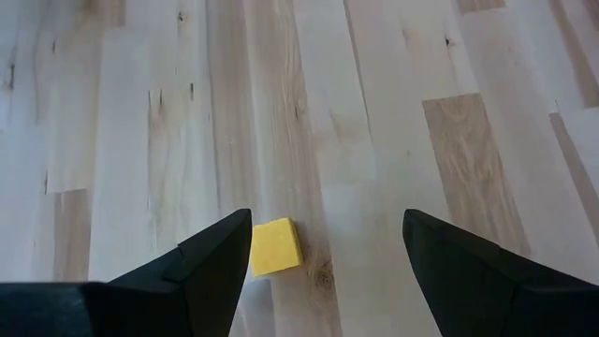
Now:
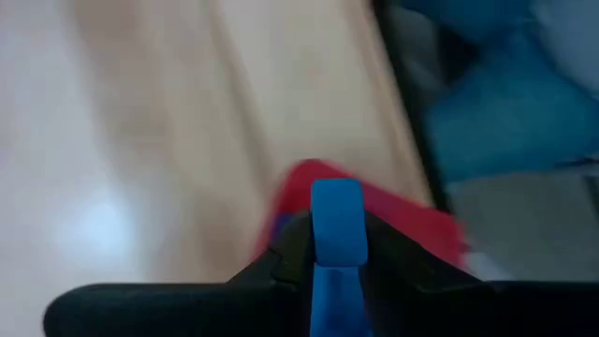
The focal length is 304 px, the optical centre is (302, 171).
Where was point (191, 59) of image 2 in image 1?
[552, 219]
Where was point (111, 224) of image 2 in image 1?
out of view
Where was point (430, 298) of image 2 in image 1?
on the gripper
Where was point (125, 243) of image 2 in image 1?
out of view
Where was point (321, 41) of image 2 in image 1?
out of view
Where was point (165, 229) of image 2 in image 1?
out of view
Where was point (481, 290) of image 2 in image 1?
on the gripper
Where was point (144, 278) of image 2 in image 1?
out of view
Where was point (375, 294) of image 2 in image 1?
on the gripper
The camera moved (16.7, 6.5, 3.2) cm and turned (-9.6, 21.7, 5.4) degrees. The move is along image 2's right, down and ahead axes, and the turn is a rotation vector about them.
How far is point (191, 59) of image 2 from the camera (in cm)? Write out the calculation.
Same point in image 1: (552, 219)
Lens distortion: small
Without the rotation = (552, 219) rotated by (9.6, -21.7, -5.4) degrees = (399, 149)
Parallax in x = 399 - 191 = 208 px
Pixels from centre = 399 - 302 = 97 px
Depth = (focal length * move right - pixels from centre * move ahead) / parallax = (304 * 16.7 - 97 * 3.2) / 208 = (5076.8 - 310.4) / 208 = 4766.4 / 208 = 22.9 cm
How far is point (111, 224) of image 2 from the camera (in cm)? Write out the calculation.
Same point in image 1: out of view, so can't triangulate
Depth by eye: about 19.9 cm
